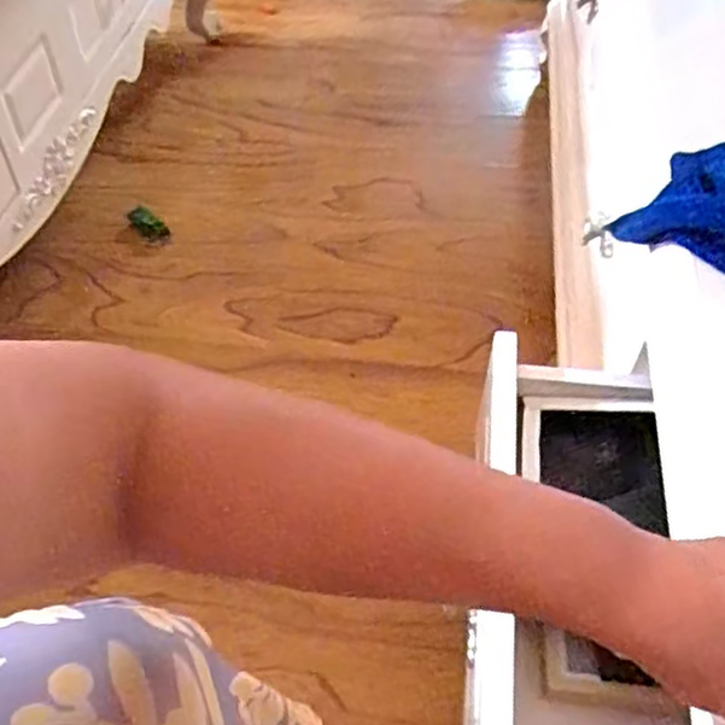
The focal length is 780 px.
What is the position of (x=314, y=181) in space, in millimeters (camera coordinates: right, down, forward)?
(-86, -302, 1294)

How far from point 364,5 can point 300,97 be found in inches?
11.86

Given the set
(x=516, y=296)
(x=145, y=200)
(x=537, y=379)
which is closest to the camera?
(x=537, y=379)

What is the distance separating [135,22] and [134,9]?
0.078 feet

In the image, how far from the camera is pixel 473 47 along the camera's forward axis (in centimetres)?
159.2

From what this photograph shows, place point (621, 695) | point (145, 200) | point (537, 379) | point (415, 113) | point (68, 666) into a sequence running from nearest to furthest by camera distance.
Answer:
point (68, 666)
point (621, 695)
point (537, 379)
point (145, 200)
point (415, 113)

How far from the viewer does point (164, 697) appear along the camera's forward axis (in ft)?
1.126

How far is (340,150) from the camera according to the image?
1.351 metres

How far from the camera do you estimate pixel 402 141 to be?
4.564ft

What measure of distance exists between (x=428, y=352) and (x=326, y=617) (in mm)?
398

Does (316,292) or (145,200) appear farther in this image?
(145,200)

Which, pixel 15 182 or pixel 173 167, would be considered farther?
pixel 173 167

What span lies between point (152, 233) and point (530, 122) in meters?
0.685

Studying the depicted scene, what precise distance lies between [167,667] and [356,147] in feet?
3.721

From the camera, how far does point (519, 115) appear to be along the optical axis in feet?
4.709

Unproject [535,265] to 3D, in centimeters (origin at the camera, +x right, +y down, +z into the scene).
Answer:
(23.4, -13.6, 112.5)

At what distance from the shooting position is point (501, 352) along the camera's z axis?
2.302 ft

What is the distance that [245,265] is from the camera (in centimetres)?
115.7

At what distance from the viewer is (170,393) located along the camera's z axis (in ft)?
0.970

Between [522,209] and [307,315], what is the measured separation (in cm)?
39.4

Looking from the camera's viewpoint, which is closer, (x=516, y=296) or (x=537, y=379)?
(x=537, y=379)

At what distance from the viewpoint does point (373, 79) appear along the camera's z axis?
1.498 m

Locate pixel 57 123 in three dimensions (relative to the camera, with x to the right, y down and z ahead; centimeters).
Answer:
(-42.0, -32.8, 102.6)
